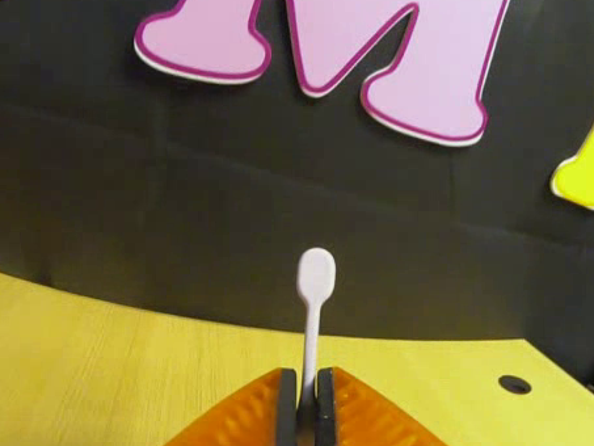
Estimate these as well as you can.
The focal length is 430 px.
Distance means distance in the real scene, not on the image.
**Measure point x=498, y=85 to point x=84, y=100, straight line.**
41.1 cm.

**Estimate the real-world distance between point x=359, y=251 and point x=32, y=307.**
37.5 cm.

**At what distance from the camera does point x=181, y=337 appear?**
44.3 cm.

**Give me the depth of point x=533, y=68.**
38.4 cm.

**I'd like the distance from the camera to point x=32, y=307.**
39.5 cm.

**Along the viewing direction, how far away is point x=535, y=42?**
37.2 cm.

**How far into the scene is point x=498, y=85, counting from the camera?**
38.5 cm.

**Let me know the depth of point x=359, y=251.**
44.8 cm.

